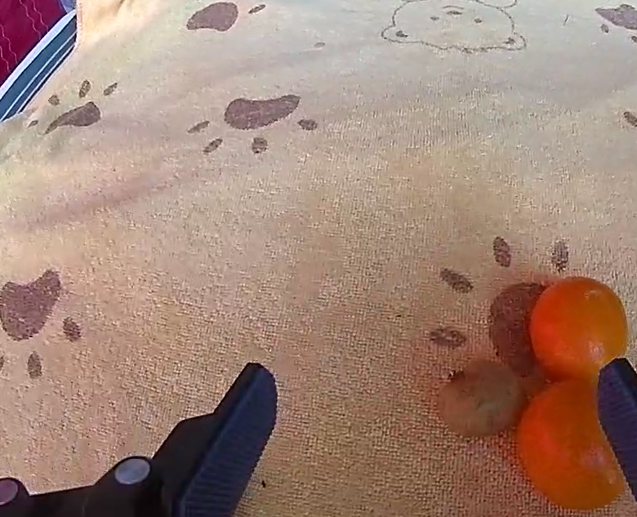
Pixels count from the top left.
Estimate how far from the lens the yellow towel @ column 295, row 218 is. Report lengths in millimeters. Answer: It's roughly 224 millimeters from the lens.
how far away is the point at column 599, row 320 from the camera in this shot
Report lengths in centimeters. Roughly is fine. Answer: The point at column 599, row 320 sits about 15 centimeters away.
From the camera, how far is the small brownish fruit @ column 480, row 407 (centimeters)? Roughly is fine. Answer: Approximately 16 centimeters.
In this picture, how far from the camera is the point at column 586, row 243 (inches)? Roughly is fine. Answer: I'd say 8 inches.
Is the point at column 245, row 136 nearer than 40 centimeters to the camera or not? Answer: Yes
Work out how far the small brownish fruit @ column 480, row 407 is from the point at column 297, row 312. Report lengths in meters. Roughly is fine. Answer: About 0.08 meters apart.
